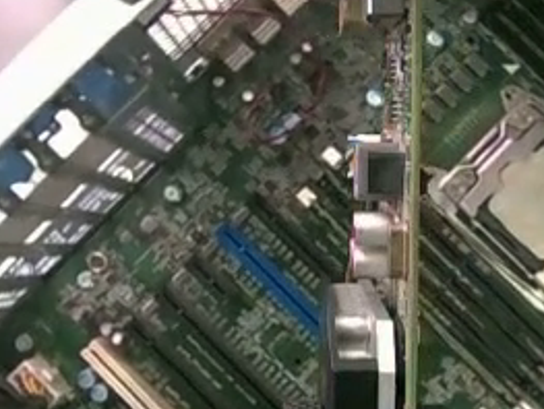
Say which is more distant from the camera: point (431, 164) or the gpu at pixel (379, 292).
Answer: point (431, 164)
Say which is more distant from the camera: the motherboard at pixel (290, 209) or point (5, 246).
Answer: motherboard at pixel (290, 209)
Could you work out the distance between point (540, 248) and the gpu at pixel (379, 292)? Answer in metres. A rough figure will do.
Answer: 0.25
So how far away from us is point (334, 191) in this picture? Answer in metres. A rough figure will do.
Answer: 0.39
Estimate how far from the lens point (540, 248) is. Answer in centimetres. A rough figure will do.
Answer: 38
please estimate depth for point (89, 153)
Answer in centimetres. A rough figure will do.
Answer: 31
